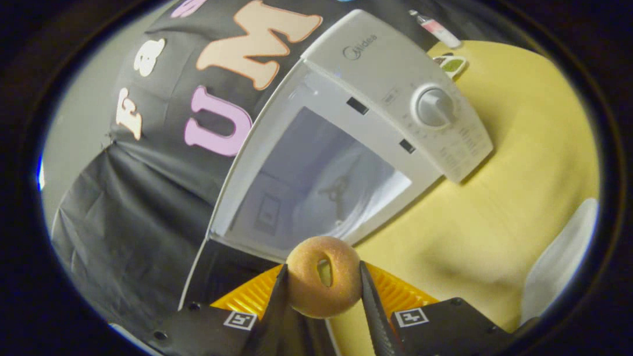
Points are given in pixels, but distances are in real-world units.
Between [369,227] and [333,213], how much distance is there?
6.6 centimetres

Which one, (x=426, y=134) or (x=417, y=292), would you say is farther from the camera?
(x=426, y=134)

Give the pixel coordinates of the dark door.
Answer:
(221, 278)

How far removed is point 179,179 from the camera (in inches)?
24.49

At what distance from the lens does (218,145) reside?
23.90 inches

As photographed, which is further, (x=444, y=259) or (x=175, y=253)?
(x=175, y=253)

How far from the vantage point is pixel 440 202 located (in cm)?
20.5

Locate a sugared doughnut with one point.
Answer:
(324, 275)

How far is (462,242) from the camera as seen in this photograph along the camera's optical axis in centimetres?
15.0

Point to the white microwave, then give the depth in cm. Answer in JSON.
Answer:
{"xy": [391, 69], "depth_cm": 11.3}

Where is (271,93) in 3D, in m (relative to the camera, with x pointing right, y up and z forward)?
(-0.146, 0.313, 0.540)

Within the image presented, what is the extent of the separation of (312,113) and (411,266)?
241mm

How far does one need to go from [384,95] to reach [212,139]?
2.119ft

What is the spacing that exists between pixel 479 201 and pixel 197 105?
82.1 cm

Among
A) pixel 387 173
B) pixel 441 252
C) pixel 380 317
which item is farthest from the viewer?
pixel 387 173

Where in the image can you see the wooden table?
(530, 168)

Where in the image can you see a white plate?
[559,260]

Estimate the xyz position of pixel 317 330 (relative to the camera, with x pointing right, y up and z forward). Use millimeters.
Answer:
(0, -263, 192)

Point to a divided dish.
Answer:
[452,64]

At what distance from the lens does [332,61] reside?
0.378 feet

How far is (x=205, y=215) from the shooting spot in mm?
681

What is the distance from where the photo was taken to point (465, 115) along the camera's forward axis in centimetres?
12.6

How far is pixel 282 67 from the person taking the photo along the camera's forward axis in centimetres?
47.8
